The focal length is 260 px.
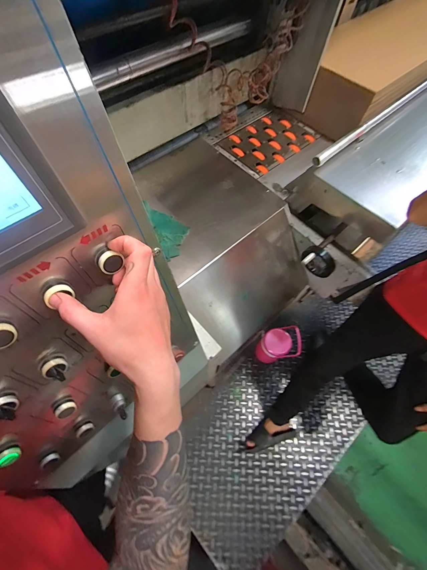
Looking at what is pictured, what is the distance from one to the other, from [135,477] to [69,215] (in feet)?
0.94

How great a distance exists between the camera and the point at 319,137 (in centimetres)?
109.8

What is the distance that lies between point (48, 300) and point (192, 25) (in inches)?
34.78

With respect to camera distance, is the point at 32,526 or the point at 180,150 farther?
the point at 180,150

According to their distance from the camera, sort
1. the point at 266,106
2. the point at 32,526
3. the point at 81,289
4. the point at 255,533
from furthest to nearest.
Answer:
1. the point at 266,106
2. the point at 255,533
3. the point at 32,526
4. the point at 81,289

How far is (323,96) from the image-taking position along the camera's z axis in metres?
1.04

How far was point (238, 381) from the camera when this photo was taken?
125.0cm

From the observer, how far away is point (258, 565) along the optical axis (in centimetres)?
95.8

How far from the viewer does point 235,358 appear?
1329mm

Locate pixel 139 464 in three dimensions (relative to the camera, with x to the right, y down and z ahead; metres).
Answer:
(-0.081, 0.197, 0.284)

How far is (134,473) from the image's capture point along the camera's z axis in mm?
290

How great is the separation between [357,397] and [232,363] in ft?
1.85

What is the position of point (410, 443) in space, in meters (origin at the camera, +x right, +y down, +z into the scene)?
(1.333, 1.075, 1.760)

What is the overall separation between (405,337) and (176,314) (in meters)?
0.67

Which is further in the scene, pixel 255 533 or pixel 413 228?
pixel 413 228

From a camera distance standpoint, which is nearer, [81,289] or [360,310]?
[81,289]

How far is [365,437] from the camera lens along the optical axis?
1.71m

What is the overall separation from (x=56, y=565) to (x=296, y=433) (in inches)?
40.04

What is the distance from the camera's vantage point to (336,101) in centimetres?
101.2

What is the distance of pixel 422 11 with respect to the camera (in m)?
1.19

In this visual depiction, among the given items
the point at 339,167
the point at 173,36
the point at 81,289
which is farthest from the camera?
the point at 339,167

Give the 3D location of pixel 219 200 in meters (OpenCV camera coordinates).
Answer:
(0.021, -0.314, 0.969)

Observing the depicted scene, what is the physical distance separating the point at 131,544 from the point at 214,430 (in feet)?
3.11
